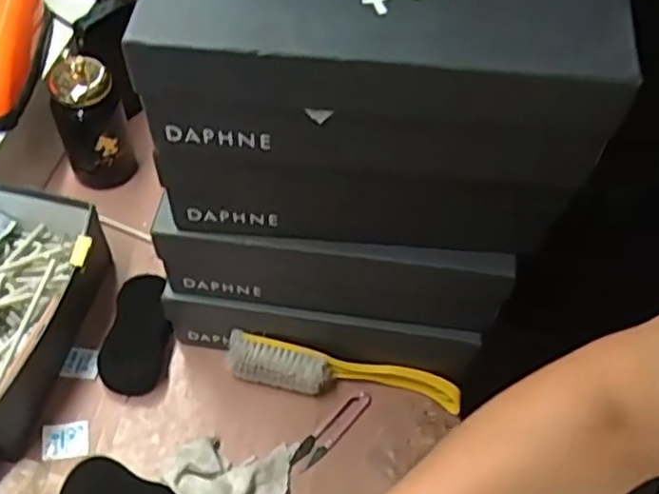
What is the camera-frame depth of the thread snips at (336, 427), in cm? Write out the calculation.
Edges: (290, 467), (370, 395)
Actual size across the line of sight ≈ 10.4 cm
Apparent size = √((370 − 290)² + (467 − 395)²) = 108 px
Focal length ≈ 720 px
Distance from the camera = focal length × actual size / apparent size = 720 × 10.4 / 108 = 69.3 cm
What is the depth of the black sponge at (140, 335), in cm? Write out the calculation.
Edges: (152, 274), (125, 396)
Actual size across the line of sight ≈ 13.0 cm
Apparent size = √((152 − 125)² + (396 − 274)²) = 125 px
Distance from the camera = focal length × actual size / apparent size = 720 × 13.0 / 125 = 74.9 cm
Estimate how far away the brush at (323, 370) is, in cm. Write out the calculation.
Edges: (227, 353), (460, 404)
Actual size across the line of sight ≈ 23.4 cm
Apparent size = √((460 − 227)² + (404 − 353)²) = 239 px
Distance from the camera = focal length × actual size / apparent size = 720 × 23.4 / 239 = 70.5 cm
